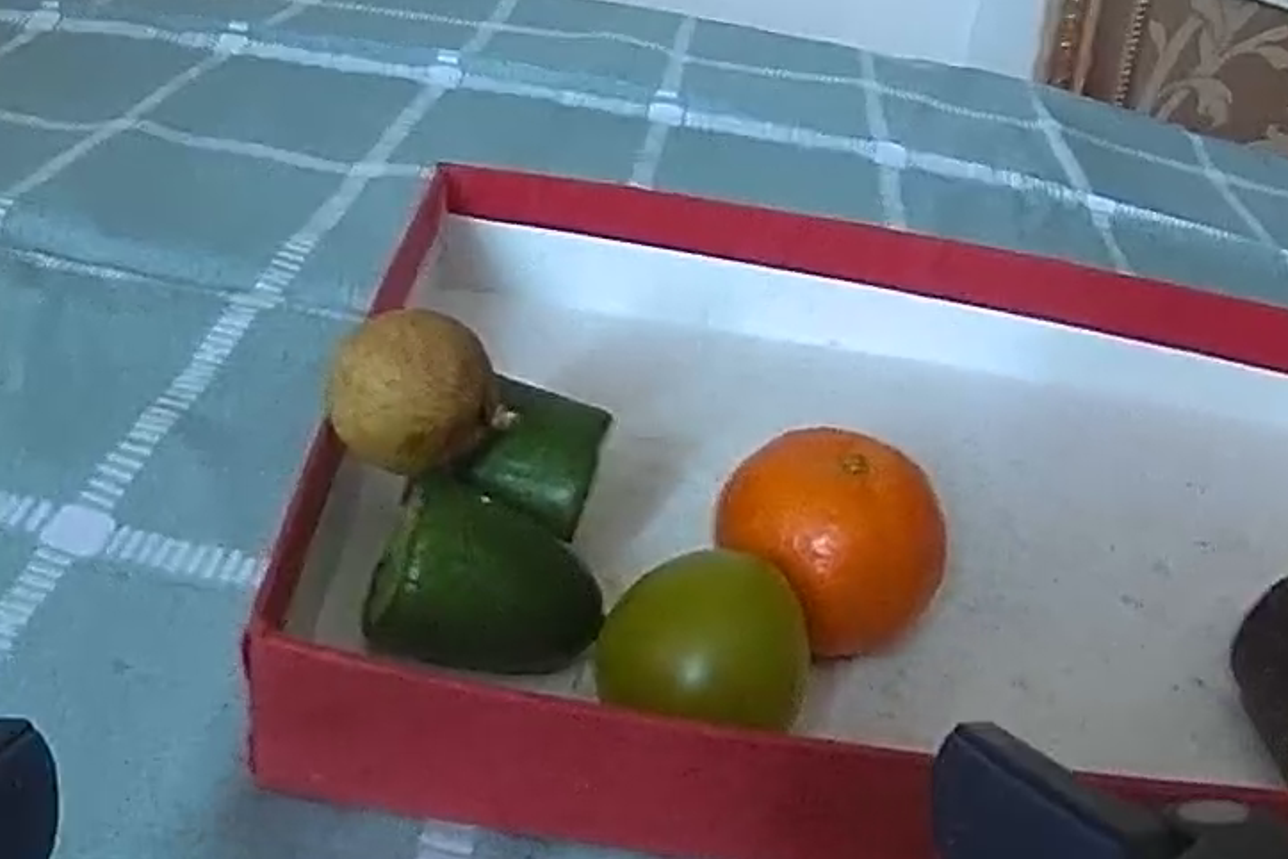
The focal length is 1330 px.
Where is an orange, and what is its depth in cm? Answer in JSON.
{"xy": [831, 539], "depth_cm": 22.6}
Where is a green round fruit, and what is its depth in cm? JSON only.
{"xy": [702, 640], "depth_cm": 19.9}
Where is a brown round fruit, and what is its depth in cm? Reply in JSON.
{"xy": [408, 391], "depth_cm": 21.9}
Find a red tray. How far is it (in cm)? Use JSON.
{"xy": [586, 770], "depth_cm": 18.6}
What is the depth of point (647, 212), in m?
0.342
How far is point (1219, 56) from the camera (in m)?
0.837
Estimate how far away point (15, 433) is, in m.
0.280
